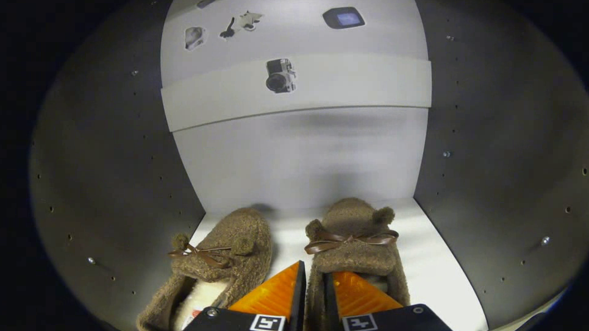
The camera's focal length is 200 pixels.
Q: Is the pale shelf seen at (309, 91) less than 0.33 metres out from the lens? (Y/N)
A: Y
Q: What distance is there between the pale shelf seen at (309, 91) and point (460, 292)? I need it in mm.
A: A straight line from the pale shelf seen at (309, 91) to point (460, 292) would be 294 millimetres long.
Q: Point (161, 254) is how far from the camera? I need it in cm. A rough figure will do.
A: Relative to the camera, point (161, 254) sits at a depth of 18 centimetres.
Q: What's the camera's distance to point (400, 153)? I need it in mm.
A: The distance between the lens and point (400, 153) is 227 millimetres.
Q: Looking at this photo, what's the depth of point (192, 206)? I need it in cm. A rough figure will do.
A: Seen from the camera, point (192, 206) lies at a depth of 27 centimetres.
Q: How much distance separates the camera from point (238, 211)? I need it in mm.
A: Point (238, 211) appears at a camera distance of 227 millimetres.
